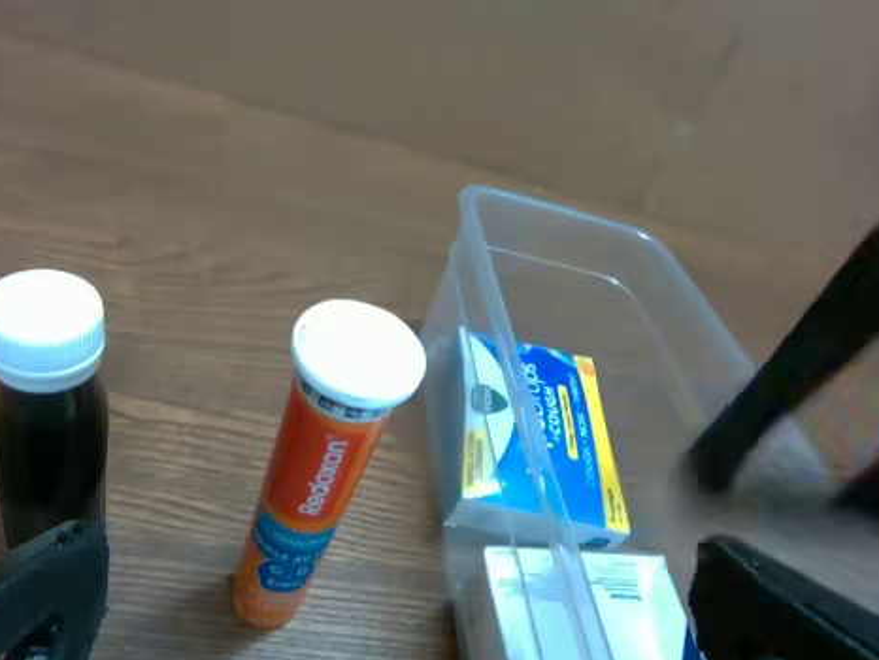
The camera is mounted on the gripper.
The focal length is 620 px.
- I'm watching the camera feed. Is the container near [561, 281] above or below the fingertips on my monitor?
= above
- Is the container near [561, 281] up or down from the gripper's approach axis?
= down
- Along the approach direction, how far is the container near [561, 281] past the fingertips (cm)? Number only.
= 27.5
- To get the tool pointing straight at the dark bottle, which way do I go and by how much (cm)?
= 9.2 to the left, 1.1 up
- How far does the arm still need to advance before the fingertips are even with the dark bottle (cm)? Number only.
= 7.6
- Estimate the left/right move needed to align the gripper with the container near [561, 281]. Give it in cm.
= 9.7 to the right
